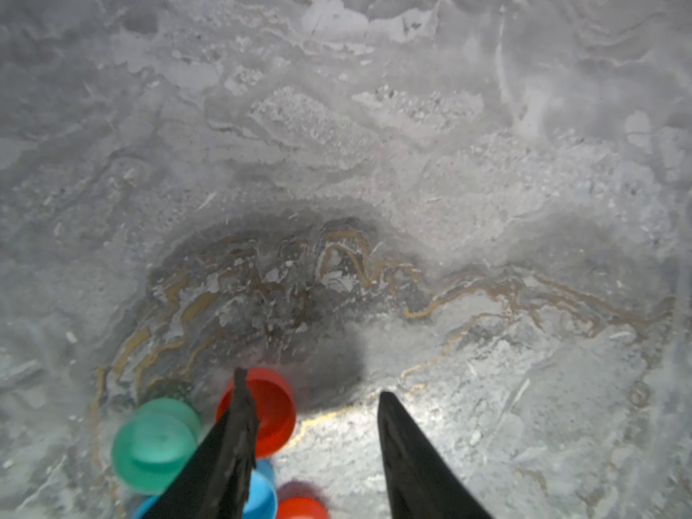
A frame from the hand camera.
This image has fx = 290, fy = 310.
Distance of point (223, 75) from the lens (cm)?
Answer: Approximately 8.8 centimetres.
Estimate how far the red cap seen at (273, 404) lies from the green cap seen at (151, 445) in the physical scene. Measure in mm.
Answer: Approximately 41 millimetres.
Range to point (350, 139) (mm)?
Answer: Approximately 99 millimetres.
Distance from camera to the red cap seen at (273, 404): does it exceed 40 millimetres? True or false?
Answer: True.
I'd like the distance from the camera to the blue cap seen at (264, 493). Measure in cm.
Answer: Approximately 10.3 centimetres.
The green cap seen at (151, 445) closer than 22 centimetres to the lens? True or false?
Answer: True.
